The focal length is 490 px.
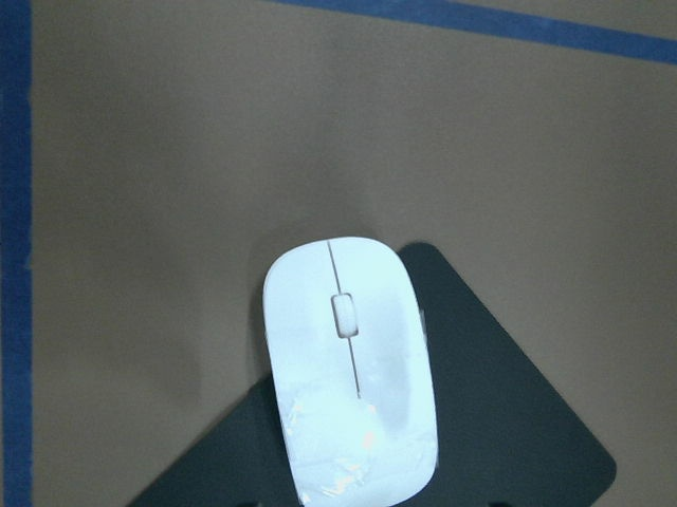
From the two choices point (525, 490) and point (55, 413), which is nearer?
point (55, 413)

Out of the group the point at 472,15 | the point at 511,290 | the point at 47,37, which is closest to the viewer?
the point at 47,37

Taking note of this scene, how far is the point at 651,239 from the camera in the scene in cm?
22.5

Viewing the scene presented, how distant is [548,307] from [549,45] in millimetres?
111

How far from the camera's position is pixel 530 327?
0.218 m

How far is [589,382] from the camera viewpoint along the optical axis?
0.754ft

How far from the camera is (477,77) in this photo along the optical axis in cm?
19.5

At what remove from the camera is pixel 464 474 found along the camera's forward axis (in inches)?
8.73

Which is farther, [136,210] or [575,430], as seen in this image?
[575,430]

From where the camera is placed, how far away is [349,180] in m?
0.191

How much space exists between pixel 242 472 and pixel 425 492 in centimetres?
8.2

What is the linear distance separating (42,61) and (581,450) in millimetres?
275

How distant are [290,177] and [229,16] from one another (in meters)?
0.060

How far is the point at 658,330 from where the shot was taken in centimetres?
23.4

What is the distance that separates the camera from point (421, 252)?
20.1cm

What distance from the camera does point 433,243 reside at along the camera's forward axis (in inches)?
7.97

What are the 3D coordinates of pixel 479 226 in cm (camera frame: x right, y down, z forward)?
(5.9, -1.2, 20.5)

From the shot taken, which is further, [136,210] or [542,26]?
[542,26]

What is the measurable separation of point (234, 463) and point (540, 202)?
0.548 feet

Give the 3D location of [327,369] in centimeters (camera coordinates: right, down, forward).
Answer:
(-0.4, 4.0, 17.3)

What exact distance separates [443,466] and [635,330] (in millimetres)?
111

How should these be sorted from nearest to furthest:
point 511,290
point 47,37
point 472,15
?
1. point 47,37
2. point 472,15
3. point 511,290

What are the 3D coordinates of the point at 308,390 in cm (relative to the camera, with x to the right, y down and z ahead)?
(-1.1, 4.7, 17.2)
